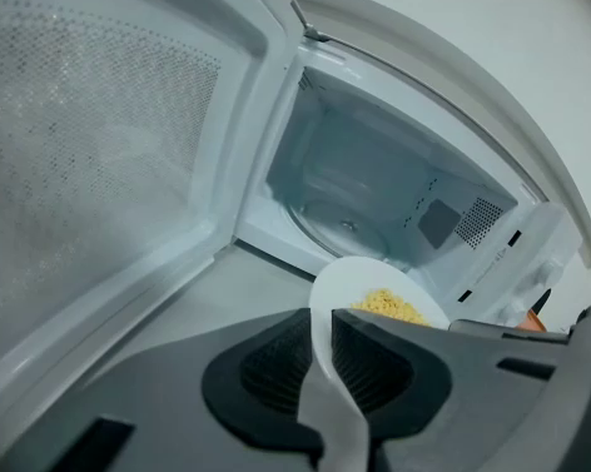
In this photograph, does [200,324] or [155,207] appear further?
[200,324]

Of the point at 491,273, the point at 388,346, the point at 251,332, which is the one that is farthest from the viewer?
the point at 491,273

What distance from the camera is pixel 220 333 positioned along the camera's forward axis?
0.08m

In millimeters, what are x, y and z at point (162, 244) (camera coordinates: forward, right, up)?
(137, -105, -8)

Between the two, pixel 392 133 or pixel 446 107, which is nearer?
pixel 446 107

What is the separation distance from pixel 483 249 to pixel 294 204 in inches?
11.21

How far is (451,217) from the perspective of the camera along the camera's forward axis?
0.25m

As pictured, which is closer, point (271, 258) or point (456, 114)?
point (456, 114)

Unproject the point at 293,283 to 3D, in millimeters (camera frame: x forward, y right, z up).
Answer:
(241, -3, -61)

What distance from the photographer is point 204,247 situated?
0.603 feet

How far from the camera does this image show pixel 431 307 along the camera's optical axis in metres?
0.15

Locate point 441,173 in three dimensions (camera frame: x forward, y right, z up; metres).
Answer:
(0.321, 0.311, 0.133)

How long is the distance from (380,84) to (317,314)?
197 mm

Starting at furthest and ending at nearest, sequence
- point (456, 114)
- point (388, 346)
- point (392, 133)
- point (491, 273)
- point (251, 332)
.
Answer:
point (392, 133), point (491, 273), point (456, 114), point (251, 332), point (388, 346)

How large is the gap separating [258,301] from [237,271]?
4.6 cm

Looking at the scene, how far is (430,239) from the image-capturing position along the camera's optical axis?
288 mm

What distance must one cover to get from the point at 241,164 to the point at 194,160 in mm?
49

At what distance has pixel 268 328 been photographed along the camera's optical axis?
0.295ft

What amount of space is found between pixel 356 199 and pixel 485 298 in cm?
34.3

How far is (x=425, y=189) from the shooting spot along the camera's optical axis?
363 millimetres

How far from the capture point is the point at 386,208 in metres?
0.43

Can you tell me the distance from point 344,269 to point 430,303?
9.5 cm

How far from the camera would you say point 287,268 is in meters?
0.26
